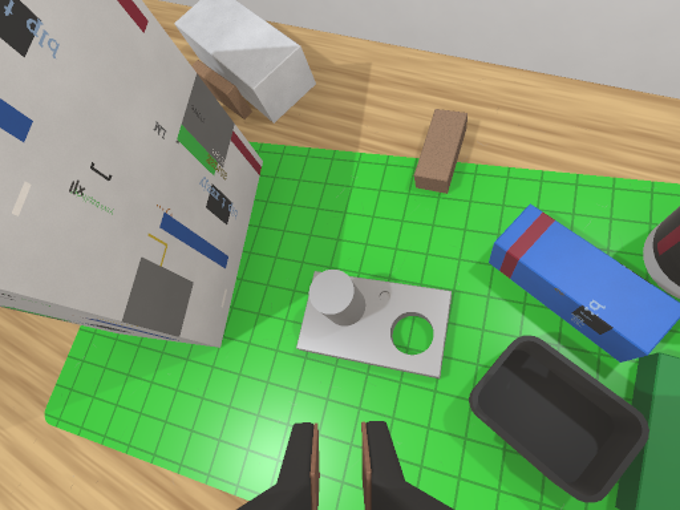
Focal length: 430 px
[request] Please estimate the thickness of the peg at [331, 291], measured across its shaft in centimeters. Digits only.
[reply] 2.9
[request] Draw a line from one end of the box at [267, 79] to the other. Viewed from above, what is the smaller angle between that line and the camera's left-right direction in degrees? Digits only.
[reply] 47
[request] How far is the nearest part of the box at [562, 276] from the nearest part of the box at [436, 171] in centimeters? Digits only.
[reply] 5.7
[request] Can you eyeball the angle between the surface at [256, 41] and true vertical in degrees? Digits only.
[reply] 90
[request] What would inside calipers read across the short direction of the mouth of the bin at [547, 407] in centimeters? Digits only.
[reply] 4.9
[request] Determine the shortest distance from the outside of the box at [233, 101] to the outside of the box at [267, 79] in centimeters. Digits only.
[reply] 0.5
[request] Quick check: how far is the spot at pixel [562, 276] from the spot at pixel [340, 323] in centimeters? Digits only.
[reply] 14.0
